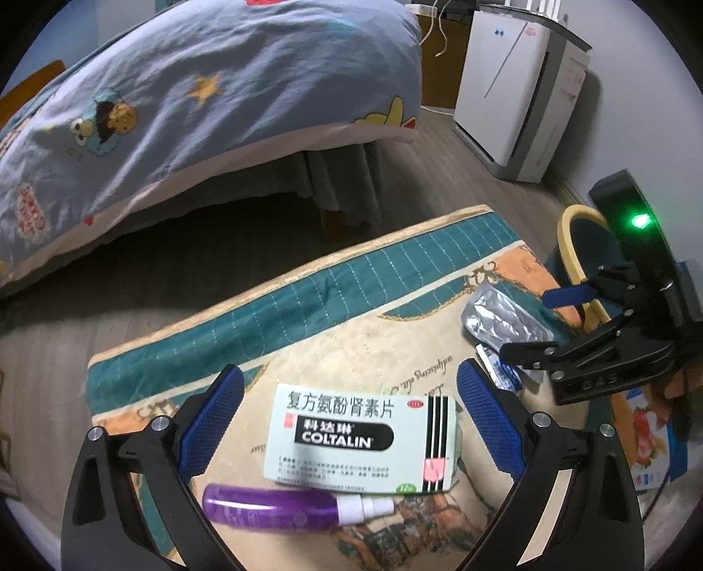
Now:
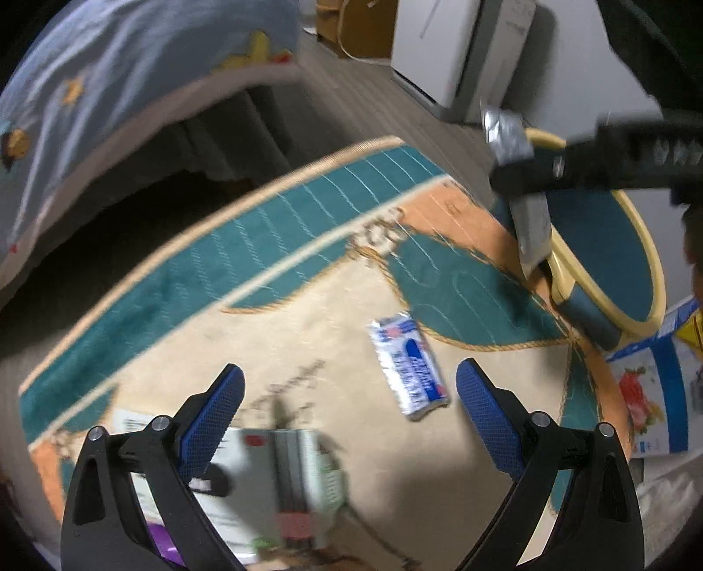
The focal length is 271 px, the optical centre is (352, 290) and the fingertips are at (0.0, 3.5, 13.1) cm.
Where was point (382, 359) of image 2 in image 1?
[486, 365]
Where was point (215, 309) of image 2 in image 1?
[373, 314]
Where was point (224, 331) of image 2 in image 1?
[380, 331]
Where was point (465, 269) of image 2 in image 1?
[534, 308]
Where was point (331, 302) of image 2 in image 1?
[457, 320]
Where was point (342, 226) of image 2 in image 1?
[460, 269]
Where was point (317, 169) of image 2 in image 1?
[436, 222]
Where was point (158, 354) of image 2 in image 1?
[319, 343]
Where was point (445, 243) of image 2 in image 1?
[521, 289]
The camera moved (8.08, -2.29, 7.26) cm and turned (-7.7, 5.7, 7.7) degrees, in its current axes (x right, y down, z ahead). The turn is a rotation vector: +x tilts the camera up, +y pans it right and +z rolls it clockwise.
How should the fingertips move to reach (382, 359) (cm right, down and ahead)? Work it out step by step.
In image 1: (486, 365)
Lens distortion: too large to triangulate
Depth by eye ≈ 13.7 cm
Right of the camera = (x - centre x) * depth / focal length = (382 - 352) * 13.7 / 271 = 1.5 cm
Down from the camera = (y - centre y) * depth / focal length = (359 - 290) * 13.7 / 271 = 3.5 cm
Offset = (right, down, depth) - fingertips = (1.5, 3.5, 13.7) - (0.0, 3.5, 13.1) = (1.5, 0.0, 0.6) cm
Would closing now pinch that exact spot? maybe
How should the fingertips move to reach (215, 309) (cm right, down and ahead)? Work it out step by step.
In image 1: (373, 314)
Lens distortion: too large to triangulate
Depth by eye ≈ 15.3 cm
Right of the camera ≈ -8.5 cm
Down from the camera ≈ 1.2 cm
Offset = (right, down, depth) - fingertips = (-8.5, 1.2, 15.3) - (0.0, 3.5, 13.1) = (-8.5, -2.3, 2.2) cm
Would closing now pinch that exact spot? no
